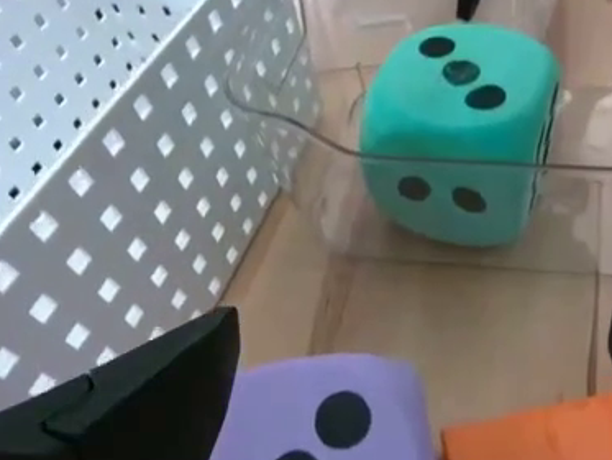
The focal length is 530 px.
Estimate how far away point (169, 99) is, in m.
0.222
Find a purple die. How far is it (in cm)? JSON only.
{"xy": [322, 455], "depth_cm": 15.0}
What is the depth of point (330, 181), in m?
0.246
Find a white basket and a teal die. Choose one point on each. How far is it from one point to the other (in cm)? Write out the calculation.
White basket: pixel (64, 186), depth ~ 17.9 cm
Teal die: pixel (465, 82), depth ~ 23.7 cm
Offset across the image ~ 15.4 cm
Depth offset = 23.7 - 17.9 = 5.8 cm
Straight-line distance = sqrt(offset across the image**2 + depth offset**2) = sqrt(15.4**2 + 5.8**2) = 16.5 cm
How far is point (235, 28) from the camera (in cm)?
25.8
